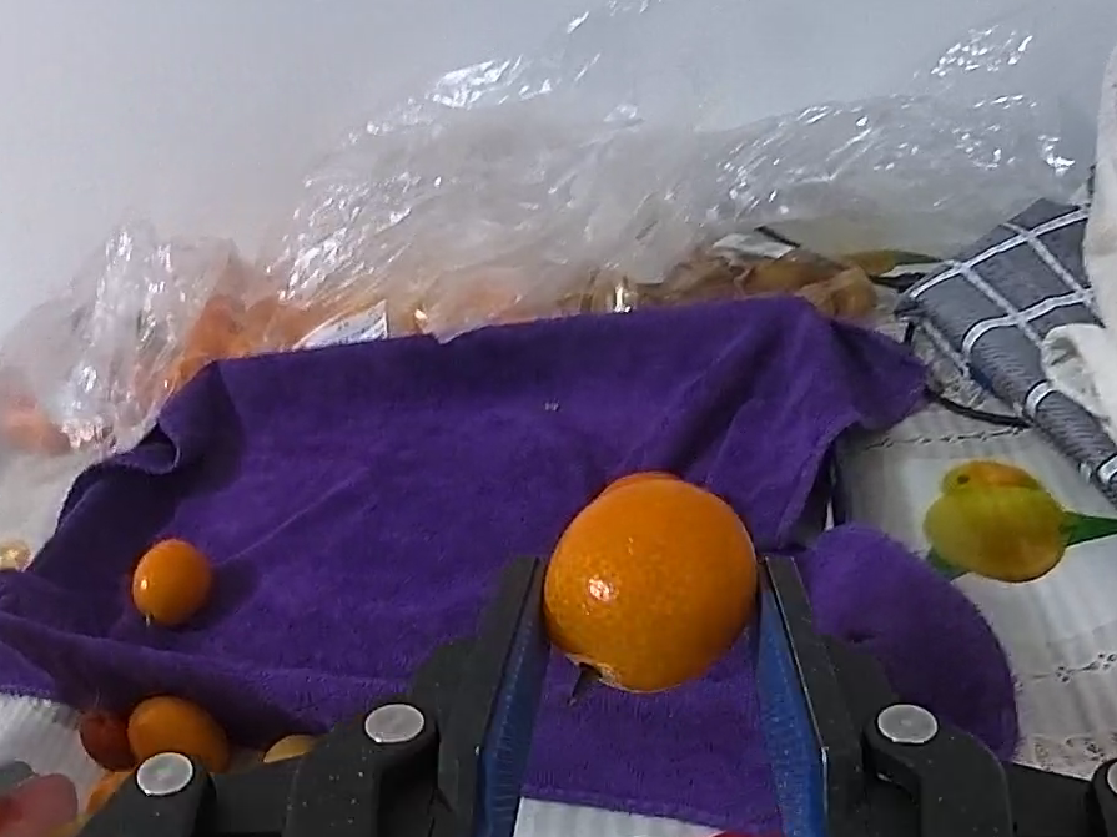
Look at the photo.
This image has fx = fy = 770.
Give the horizontal direction the purple terry towel located at (360, 494) has to move in to be centred in the image. right
The purple terry towel located at (360, 494) is the target. Does the large round orange located at (650, 584) need to go farther from the camera or closer to it to reach it? Answer with one word. farther
The large round orange located at (650, 584) wider than 1.2 cm? yes
Where is the large round orange located at (650, 584) relative to the purple terry towel located at (360, 494) in the image, left or right? right
